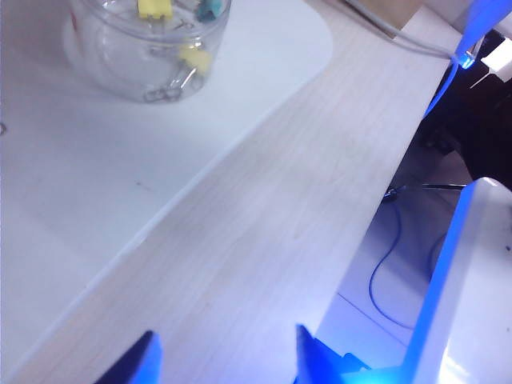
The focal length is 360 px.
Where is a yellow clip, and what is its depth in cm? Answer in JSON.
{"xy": [196, 58], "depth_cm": 29.2}
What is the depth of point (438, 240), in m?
1.33
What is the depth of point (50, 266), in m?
0.20
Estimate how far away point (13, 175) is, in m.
0.21
